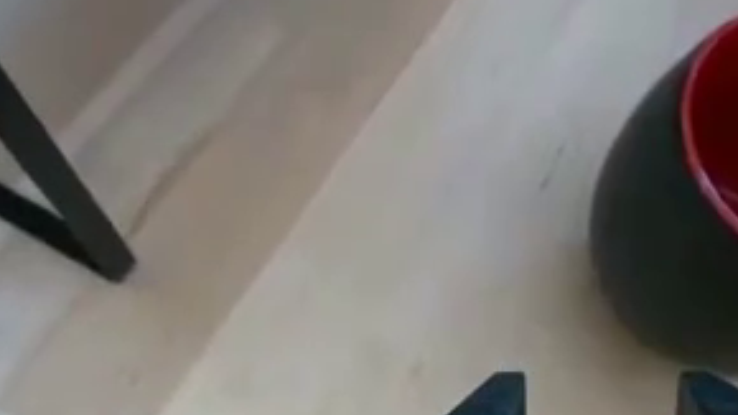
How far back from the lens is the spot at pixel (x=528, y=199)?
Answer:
Around 32.1 centimeters.
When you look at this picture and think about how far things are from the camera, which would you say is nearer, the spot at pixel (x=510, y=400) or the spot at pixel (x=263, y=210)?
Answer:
It's the spot at pixel (x=510, y=400).
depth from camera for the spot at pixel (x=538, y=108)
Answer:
It's roughly 34.0 centimeters from the lens.
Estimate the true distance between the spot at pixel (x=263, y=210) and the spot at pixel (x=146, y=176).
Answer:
They're about 4.5 centimeters apart.
